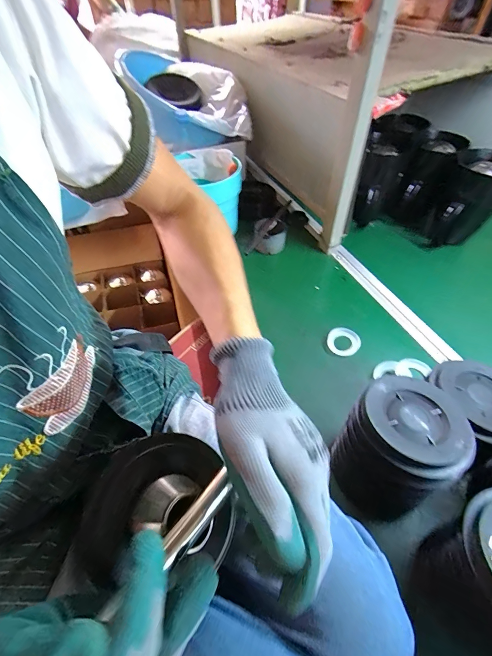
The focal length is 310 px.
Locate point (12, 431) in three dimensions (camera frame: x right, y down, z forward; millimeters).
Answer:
(-184, 82, 245)

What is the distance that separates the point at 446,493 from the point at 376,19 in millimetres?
671

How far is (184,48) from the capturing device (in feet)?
4.52

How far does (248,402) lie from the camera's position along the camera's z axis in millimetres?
223

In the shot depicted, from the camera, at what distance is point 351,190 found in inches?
31.18

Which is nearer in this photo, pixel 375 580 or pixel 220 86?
pixel 375 580

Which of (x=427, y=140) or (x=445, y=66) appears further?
(x=427, y=140)

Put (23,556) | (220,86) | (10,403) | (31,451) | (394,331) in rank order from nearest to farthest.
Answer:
(10,403) < (31,451) < (23,556) < (394,331) < (220,86)

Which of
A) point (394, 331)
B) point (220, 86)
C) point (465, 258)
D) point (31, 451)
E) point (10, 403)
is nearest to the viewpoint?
point (10, 403)

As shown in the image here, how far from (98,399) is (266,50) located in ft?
3.88

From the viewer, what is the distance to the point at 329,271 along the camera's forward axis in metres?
0.71

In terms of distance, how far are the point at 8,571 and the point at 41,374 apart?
222mm

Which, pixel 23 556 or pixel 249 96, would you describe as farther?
pixel 249 96

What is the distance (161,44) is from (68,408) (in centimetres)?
190.3

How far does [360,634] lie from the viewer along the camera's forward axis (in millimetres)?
239

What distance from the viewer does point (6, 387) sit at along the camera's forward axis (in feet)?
0.73

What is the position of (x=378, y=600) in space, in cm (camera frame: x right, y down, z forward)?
(10.8, 22.2, 25.3)

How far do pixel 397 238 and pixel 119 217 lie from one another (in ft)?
3.04

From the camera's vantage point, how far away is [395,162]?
71.9 centimetres

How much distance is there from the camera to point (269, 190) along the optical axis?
0.93 m

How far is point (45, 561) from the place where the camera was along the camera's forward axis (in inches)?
11.94

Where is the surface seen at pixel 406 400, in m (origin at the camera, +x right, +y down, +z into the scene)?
(0.189, 0.085, 0.365)

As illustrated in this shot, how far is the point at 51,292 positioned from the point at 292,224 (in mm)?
718
